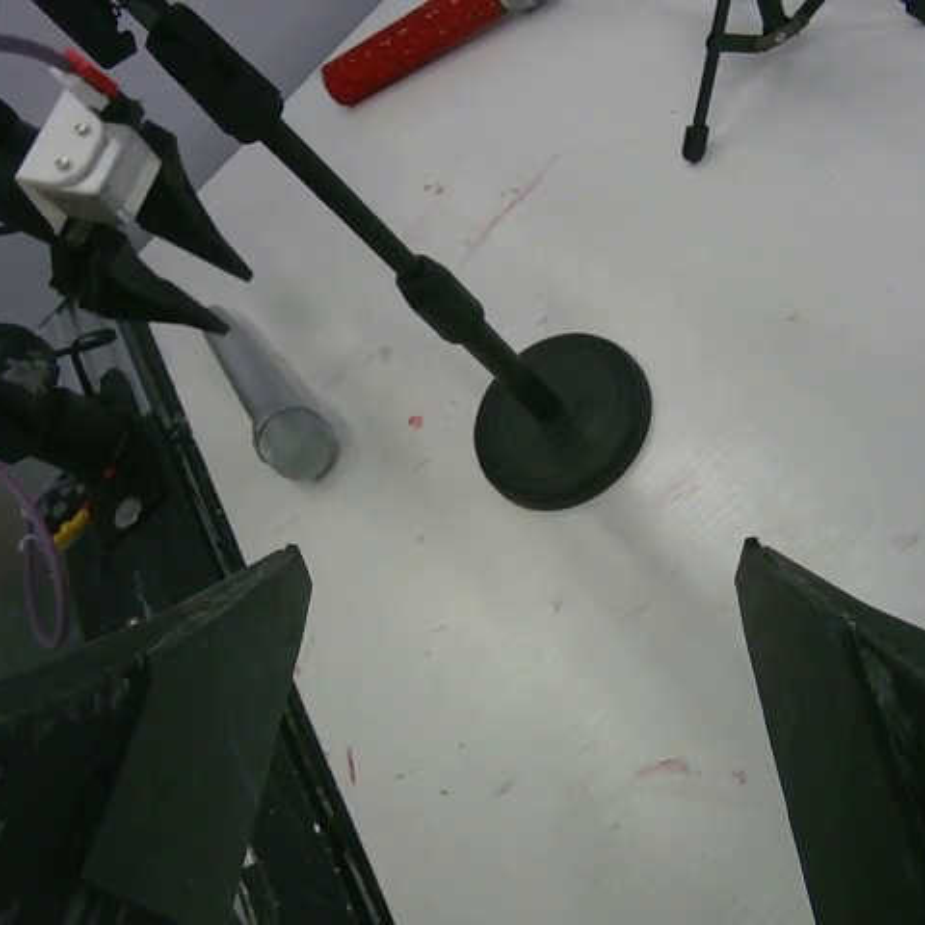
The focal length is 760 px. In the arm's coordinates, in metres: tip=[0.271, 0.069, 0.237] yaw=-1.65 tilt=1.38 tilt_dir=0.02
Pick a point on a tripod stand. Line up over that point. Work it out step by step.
Tripod stand: at (750, 43)
Going straight down, the gripper lands at: (768, 730)
Offset right in the image ≈ 0.053 m (measured parallel to the ground, though from here the point appears left of the landing spot)
Offset up in the image ≈ 0.393 m
Image right, in the arm's axes = (cos(yaw), sin(yaw)) = (cos(-1.65), sin(-1.65)) = (-0.079, -0.997)
Image up, in the arm's axes = (-sin(yaw), cos(yaw)) = (0.997, -0.079)
Move = offset right · image right + offset up · image up = 0.053 · (-0.079, -0.997) + 0.393 · (0.997, -0.079) = (0.388, -0.084) m
New position = tip + move = (0.271, 0.069) + (0.388, -0.084) = (0.659, -0.015) m
Distance to move = √(0.388² + (-0.084)²) = 0.397 m
Lined up already (within 0.02 m)? 0.397 ≥ 0.02, so no
